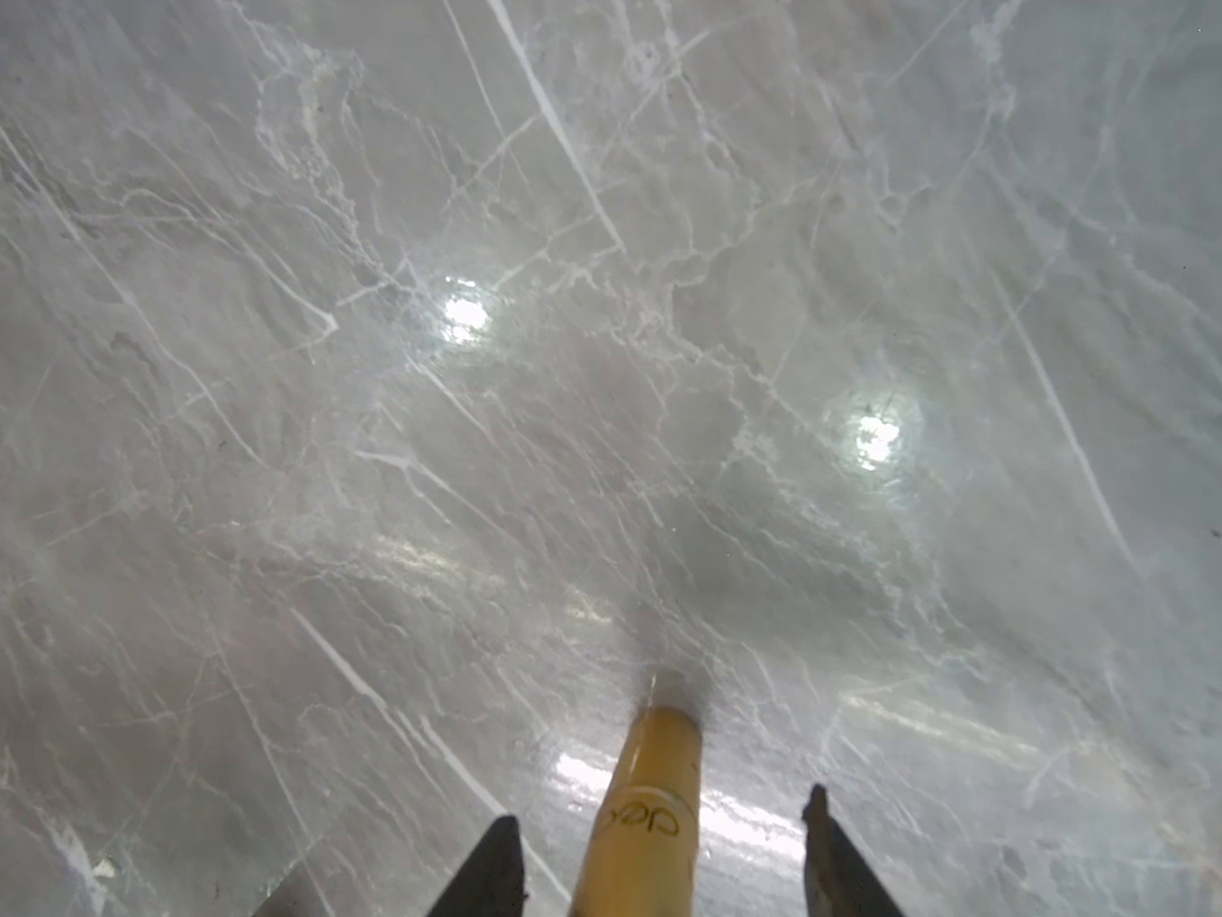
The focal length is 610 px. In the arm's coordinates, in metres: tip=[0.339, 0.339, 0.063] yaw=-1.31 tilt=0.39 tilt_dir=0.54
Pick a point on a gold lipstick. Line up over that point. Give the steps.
Gold lipstick: pixel (642, 866)
Where the gripper would land: (669, 849)
Gap right in the picture ≈ -0.003 m
Gap up in the picture ≈ -0.001 m
Picture right, in the arm's axes = (cos(yaw), sin(yaw)) = (cos(-1.31), sin(-1.31)) = (0.258, -0.966)
Picture up, in the arm's axes = (-sin(yaw), cos(yaw)) = (0.966, 0.258)
Move = gap right · picture right + gap up · picture up = -0.003 · (0.258, -0.966) + (-0.001) · (0.966, 0.258) = (-0.002, 0.003) m
New position = tip + move = (0.339, 0.339) + (-0.002, 0.003) = (0.337, 0.342) m
Length of the move = √((-0.002)² + 0.003²) = 0.004 m
Lined up before moving (within 0.02 m)? 0.004 < 0.02, so yes
